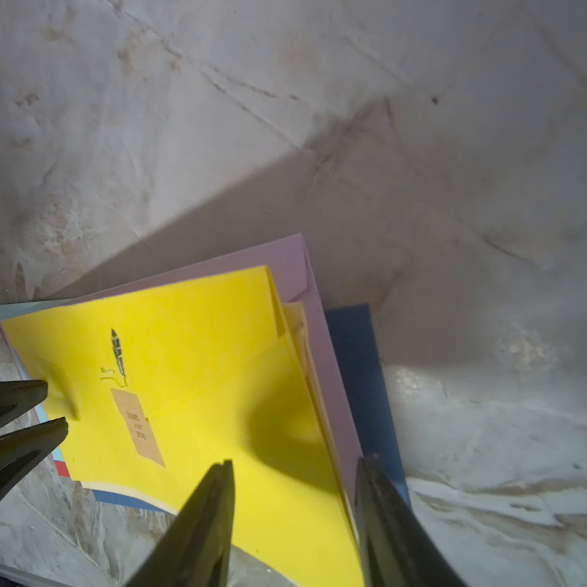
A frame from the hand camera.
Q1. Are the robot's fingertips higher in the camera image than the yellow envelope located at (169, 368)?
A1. no

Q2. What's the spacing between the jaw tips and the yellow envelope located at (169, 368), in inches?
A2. 2.4 in

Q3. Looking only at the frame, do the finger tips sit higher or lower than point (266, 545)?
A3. higher

